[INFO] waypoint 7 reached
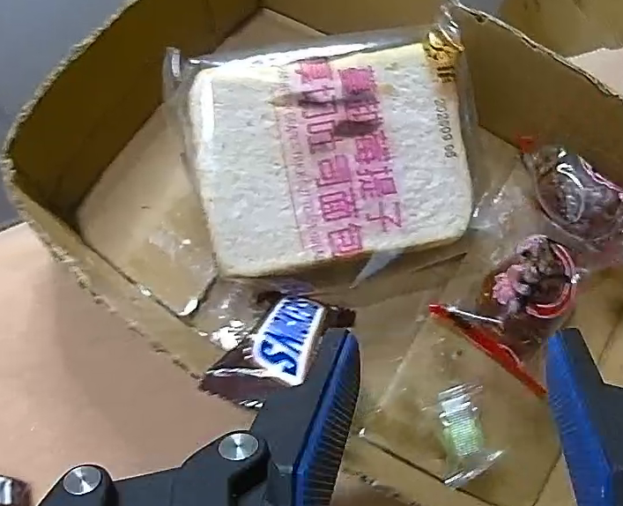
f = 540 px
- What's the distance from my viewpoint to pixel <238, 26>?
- It's about 26.9 cm away.
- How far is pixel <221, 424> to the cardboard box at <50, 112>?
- Around 14.0 cm.
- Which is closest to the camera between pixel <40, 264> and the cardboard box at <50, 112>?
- The cardboard box at <50, 112> is closer to the camera.
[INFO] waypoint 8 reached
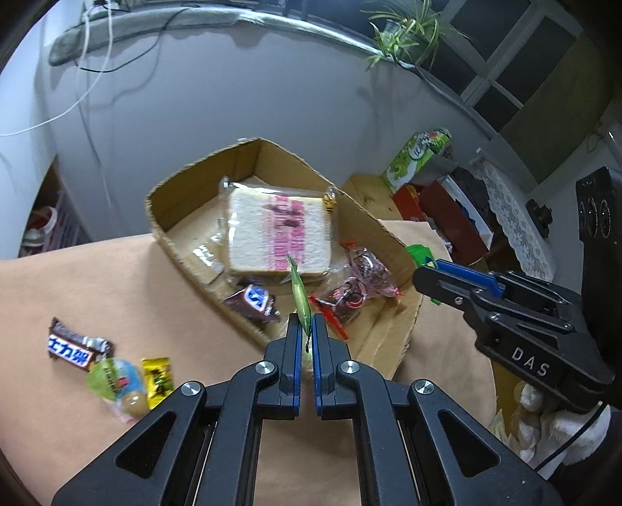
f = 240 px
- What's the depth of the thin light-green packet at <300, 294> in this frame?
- I'd say 12.6 cm.
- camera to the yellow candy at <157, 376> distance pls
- Roughly 15.1 cm from the viewpoint.
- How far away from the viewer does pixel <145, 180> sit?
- About 54.8 cm from the camera.
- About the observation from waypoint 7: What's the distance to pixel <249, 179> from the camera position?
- Estimated at 19.6 cm.
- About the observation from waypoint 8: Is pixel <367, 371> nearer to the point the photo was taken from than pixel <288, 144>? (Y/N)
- Y
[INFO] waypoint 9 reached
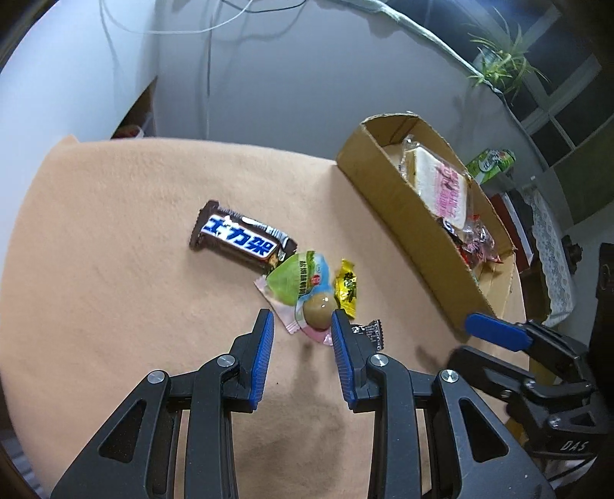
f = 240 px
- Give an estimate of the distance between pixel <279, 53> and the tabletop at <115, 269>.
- My estimate is 55.5 cm.
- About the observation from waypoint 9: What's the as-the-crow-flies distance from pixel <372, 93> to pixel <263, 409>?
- About 69.5 cm apart.
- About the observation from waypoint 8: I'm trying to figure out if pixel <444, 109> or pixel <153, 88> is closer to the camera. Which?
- pixel <153, 88>
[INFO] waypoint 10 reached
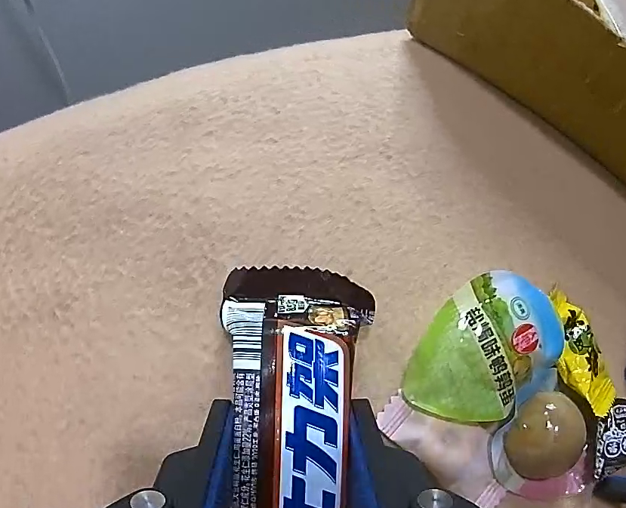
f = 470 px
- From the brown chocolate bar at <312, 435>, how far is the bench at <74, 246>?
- Somewhere around 9.0 cm.
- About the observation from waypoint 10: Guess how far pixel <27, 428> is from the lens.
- The depth is 10.7 cm.
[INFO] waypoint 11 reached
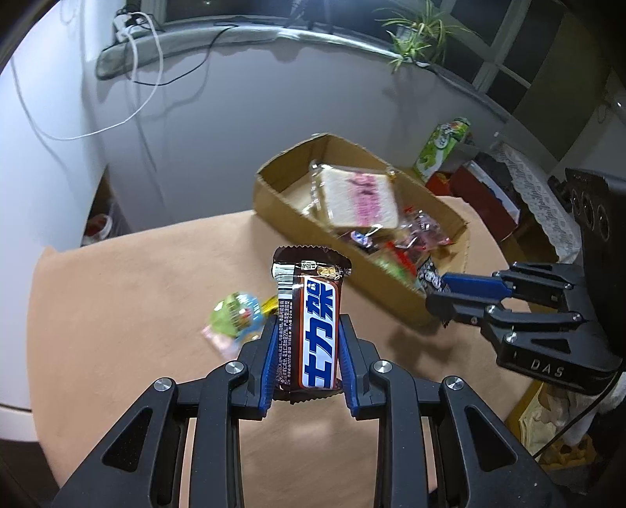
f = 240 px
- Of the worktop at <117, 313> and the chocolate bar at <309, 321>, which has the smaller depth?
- The chocolate bar.
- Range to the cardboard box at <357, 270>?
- 24.4 cm from the camera.
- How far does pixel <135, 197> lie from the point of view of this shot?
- Depth: 59.8 cm.
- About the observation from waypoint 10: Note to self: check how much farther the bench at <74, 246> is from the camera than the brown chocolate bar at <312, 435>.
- Looks like 2.9 cm.
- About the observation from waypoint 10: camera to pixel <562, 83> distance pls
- Roughly 15.6 cm from the viewpoint.
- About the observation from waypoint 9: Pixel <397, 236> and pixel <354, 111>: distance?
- They're about 51.6 cm apart.
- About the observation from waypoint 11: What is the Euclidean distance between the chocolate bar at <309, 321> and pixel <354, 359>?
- About 3.0 cm, straight-line.
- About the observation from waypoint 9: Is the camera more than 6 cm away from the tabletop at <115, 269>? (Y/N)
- Y
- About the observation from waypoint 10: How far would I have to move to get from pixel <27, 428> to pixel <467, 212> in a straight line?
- Close to 15.6 cm.
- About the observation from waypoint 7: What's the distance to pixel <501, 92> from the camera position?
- 22.3 cm.
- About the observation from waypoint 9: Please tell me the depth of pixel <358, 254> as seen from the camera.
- 21.9 cm, roughly.
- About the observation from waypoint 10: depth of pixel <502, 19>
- Looks like 14.9 cm.
